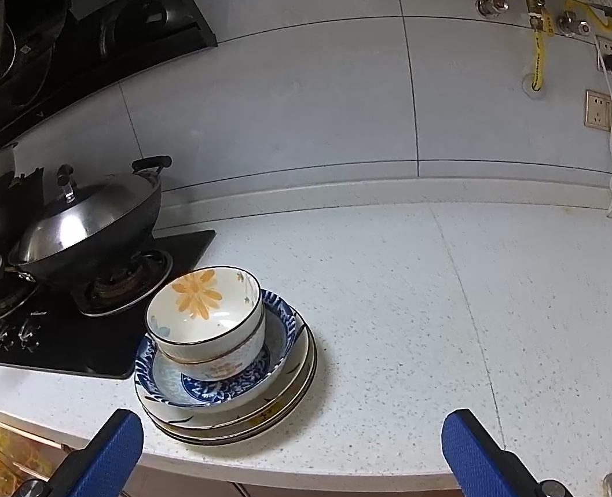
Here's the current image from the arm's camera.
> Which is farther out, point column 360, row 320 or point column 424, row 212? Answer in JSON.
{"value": "point column 424, row 212"}
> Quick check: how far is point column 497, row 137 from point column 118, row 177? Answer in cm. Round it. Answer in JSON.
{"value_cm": 74}
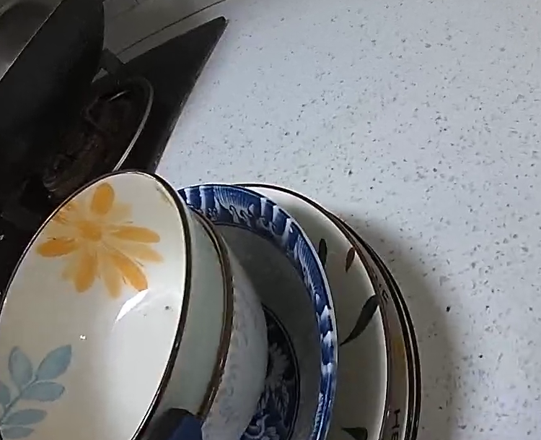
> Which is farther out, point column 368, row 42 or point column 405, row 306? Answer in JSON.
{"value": "point column 368, row 42"}
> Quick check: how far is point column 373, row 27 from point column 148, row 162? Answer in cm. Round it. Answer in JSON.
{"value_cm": 23}
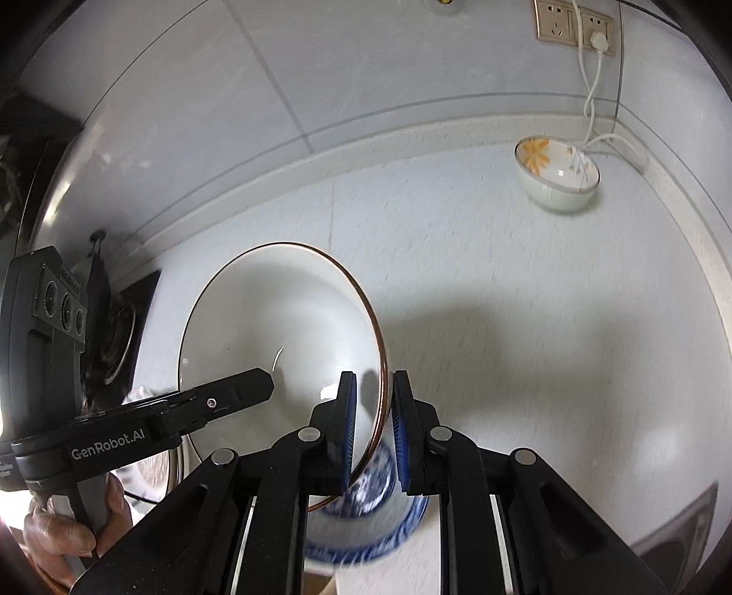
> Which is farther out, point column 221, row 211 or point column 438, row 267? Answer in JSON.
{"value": "point column 221, row 211"}
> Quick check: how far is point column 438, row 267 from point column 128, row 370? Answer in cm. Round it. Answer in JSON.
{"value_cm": 60}
